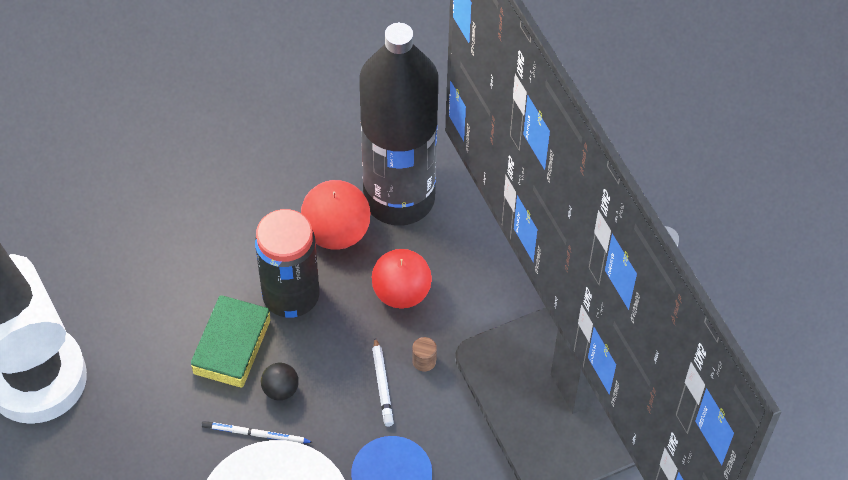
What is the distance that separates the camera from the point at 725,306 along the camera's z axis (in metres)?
1.993

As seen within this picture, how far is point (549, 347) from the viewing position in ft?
6.396

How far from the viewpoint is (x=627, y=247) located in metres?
1.517

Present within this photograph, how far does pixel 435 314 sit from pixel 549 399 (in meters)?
0.173

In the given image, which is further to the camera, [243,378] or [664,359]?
[243,378]

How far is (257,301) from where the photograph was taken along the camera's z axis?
1989 millimetres

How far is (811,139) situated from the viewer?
2123mm

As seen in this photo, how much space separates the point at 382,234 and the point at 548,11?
1.345ft

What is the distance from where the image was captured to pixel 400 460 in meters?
1.878

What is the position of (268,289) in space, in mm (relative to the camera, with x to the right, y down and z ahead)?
(-178, 57, 1932)

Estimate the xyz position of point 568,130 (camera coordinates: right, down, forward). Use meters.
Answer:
(0.133, -0.100, 1.553)

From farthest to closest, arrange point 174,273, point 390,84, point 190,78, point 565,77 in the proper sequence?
point 190,78 → point 174,273 → point 390,84 → point 565,77

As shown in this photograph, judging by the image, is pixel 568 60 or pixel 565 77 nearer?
pixel 565 77

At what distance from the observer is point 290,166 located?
2.093 metres

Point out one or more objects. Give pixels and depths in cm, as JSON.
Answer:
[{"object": "monitor", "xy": [588, 284], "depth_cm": 165.7}, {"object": "cylinder", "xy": [424, 354], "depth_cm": 191.6}]

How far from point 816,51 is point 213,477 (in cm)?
96.2

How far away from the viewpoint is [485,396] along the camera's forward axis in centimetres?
191.5

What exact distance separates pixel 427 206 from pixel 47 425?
1.687 feet
